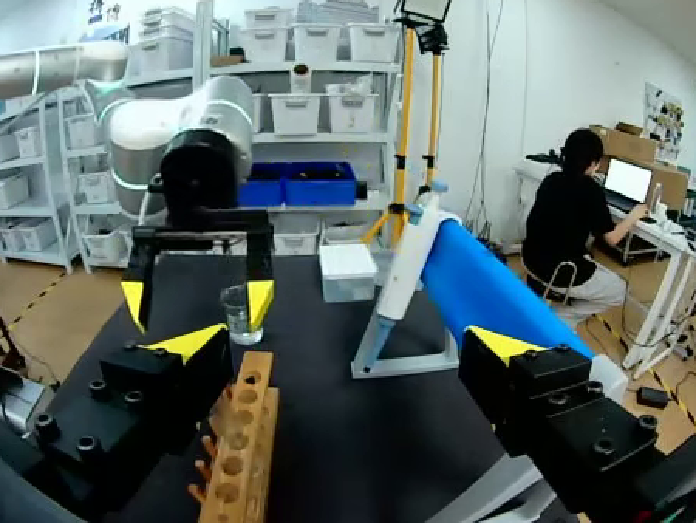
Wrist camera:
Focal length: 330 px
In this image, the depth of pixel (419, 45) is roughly 1.7 m.
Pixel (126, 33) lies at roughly 1.6 m from the camera.
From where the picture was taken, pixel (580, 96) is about 2.2 m away.
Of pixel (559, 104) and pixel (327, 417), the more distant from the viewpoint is pixel (559, 104).
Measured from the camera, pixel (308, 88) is 1.5 m away.
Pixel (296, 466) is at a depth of 0.3 m.
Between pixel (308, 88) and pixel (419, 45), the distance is 0.9 m.
